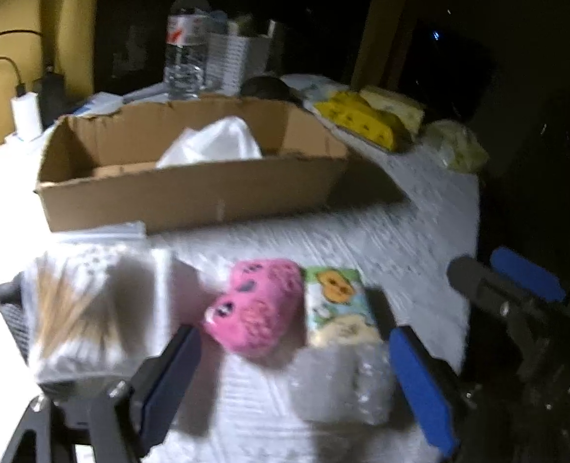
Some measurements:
<question>Give a pixel on a white plastic bag, and its distance along the optical axis in centimeters.</question>
<answer>[217, 144], 26.1 cm</answer>
<question>Which has the lower depth value, pixel [525, 169] or the pink fuzzy soft toy?</question>
<answer>Depth-wise, of pixel [525, 169] and the pink fuzzy soft toy, the nearer is the pink fuzzy soft toy.</answer>
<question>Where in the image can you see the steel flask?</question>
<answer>No steel flask in view, so I can't say.</answer>
<question>Give a pixel on the open brown cardboard box, and its distance along the optical axis in centimeters.</question>
<answer>[193, 191], 21.5 cm</answer>
<question>Answer this for the image: the desk at [418, 240] closer to the camera than pixel [331, 254]? (Y/N)</question>
<answer>N</answer>
